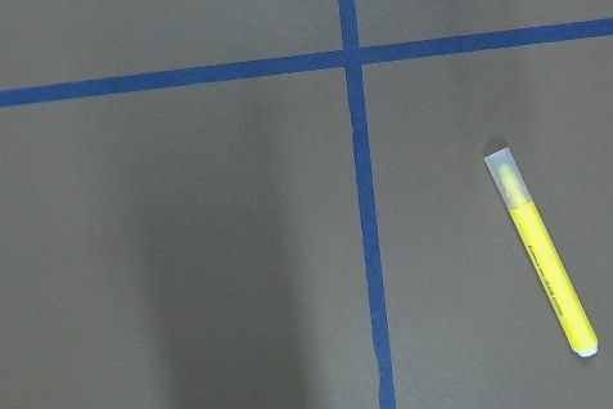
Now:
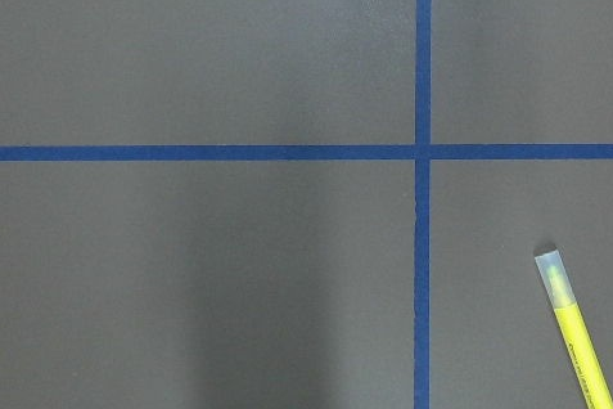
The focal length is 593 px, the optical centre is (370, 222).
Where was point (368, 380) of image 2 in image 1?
[321, 307]
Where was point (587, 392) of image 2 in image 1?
[552, 294]
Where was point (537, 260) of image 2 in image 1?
[487, 160]
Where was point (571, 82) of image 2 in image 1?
out of view
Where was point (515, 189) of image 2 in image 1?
[456, 87]
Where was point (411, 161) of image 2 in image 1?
[341, 69]
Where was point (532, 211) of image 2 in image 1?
[477, 109]
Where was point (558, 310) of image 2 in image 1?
[514, 211]
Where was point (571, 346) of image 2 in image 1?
[530, 248]
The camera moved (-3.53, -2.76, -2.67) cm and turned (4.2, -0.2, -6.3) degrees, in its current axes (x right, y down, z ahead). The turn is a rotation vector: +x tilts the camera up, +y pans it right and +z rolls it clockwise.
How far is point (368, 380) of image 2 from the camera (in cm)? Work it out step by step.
Match in image 1: (321, 307)
Lens distortion: small
Corrected for the turn = (321, 307) rotated by (-4.2, 0.2, 6.3) degrees = (311, 346)
Parallax in x = 311 − 368 = -57 px
Pixels from centre = 311 − 370 = -59 px
Depth = (focal length × move right − pixels from centre × move ahead) ÷ parallax = (593 × (-3.53) − (-59) × (-2.67)) ÷ (-57) = (-2093.29 − 157.53) ÷ (-57) = -2250.82 ÷ (-57) = 39.5 cm
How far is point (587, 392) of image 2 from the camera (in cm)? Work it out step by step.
Match in image 1: (552, 294)
Lens distortion: small
Corrected for the turn = (552, 294) rotated by (-4.2, 0.2, 6.3) degrees = (545, 359)
Parallax in x = 545 − 587 = -42 px
Pixels from centre = 545 − 370 = 175 px
Depth = (focal length × move right − pixels from centre × move ahead) ÷ parallax = (593 × (-3.53) − 175 × (-2.67)) ÷ (-42) = (-2093.29 − (-467.25)) ÷ (-42) = -1626.04 ÷ (-42) = 38.7 cm
